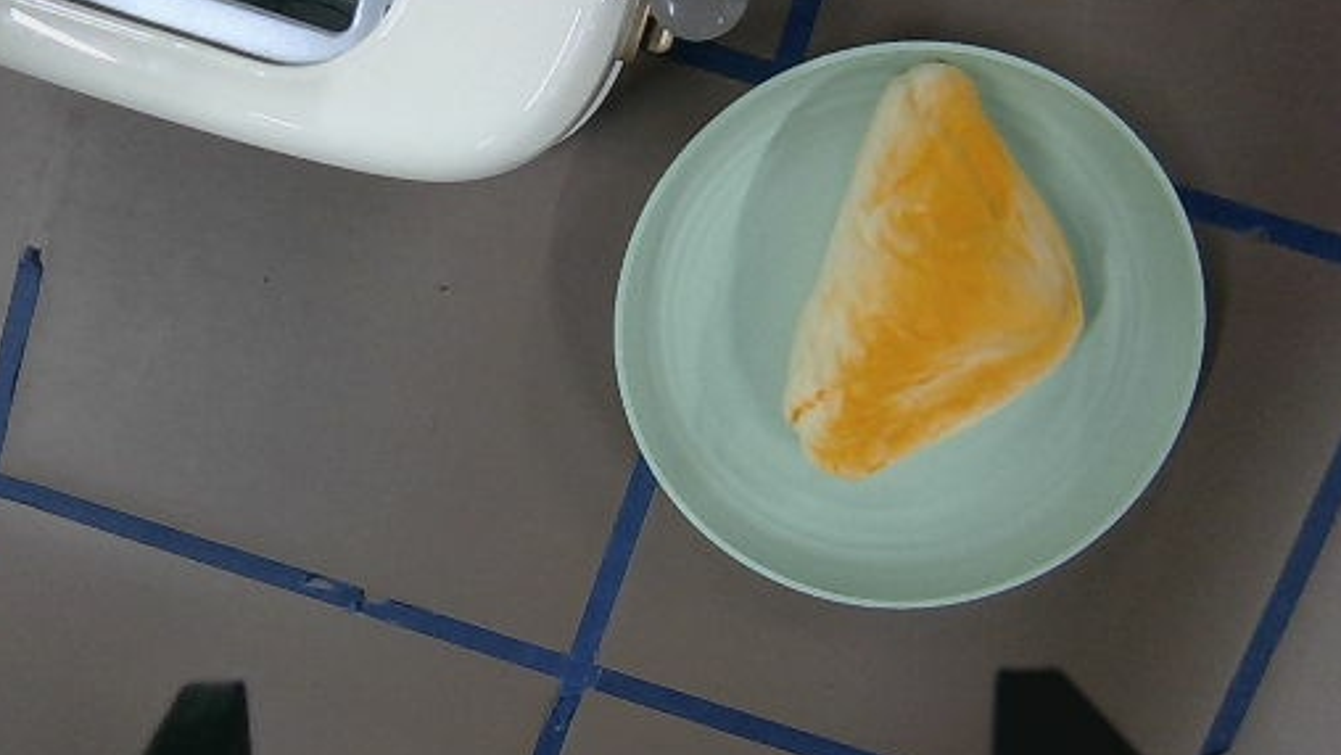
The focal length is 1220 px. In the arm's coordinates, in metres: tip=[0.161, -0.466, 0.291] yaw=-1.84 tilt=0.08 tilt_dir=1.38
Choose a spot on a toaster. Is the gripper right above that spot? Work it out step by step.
Toaster: pixel (407, 1)
Spot straight below the gripper: (623, 350)
Error right in the image ~ -0.048 m
Error up in the image ~ 0.106 m
Image right, in the arm's axes = (cos(yaw), sin(yaw)) = (cos(-1.84), sin(-1.84)) = (-0.266, -0.964)
Image up, in the arm's axes = (-sin(yaw), cos(yaw)) = (0.964, -0.266)
Move = error right * image right + error up * image up = -0.048 * (-0.266, -0.964) + 0.106 * (0.964, -0.266) = (0.115, 0.018) m
New position = tip + move = (0.161, -0.466) + (0.115, 0.018) = (0.276, -0.448) m
Length of the move = sqrt(0.115**2 + 0.018**2) = 0.116 m
Lined up (within 0.02 m)? 0.116 >= 0.02, so no
